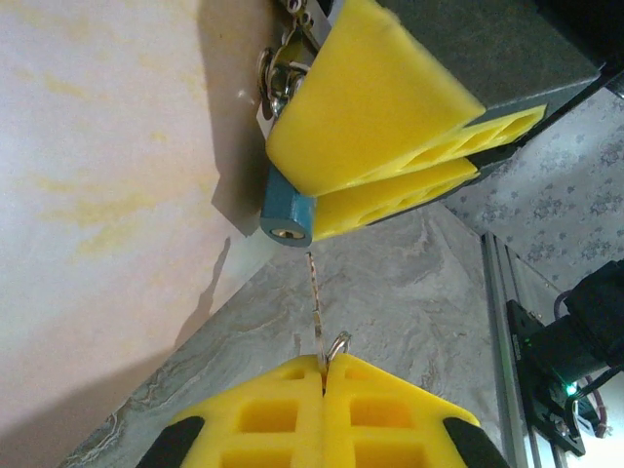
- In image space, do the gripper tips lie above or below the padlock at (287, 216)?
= below
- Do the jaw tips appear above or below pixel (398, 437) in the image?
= above
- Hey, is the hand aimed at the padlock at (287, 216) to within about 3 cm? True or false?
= false
